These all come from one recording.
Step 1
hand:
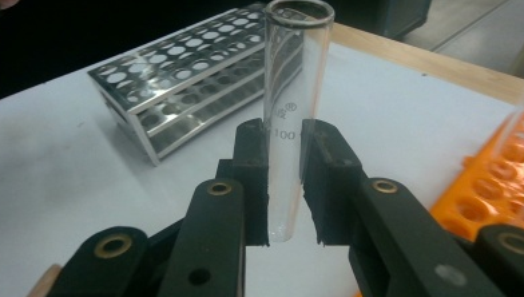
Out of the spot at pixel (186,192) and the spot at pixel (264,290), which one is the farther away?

the spot at pixel (186,192)

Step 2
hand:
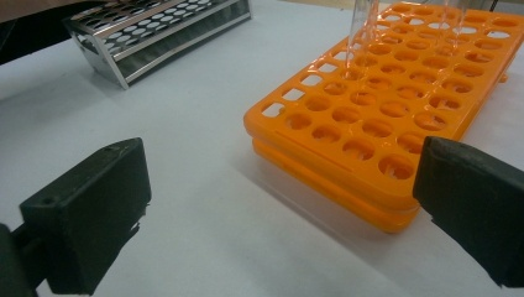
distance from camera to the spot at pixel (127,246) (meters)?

0.187 meters

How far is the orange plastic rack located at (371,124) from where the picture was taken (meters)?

0.172 meters

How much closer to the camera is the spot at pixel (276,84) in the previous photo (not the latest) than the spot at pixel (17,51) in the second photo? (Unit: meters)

0.432 meters

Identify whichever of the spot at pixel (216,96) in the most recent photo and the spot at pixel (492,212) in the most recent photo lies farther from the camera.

the spot at pixel (216,96) in the most recent photo

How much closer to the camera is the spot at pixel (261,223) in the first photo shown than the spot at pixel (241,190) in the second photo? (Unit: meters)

0.126 meters

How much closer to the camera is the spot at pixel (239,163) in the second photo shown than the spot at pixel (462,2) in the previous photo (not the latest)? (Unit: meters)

1.992 meters

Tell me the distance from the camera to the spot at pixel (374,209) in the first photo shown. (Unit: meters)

0.066 meters

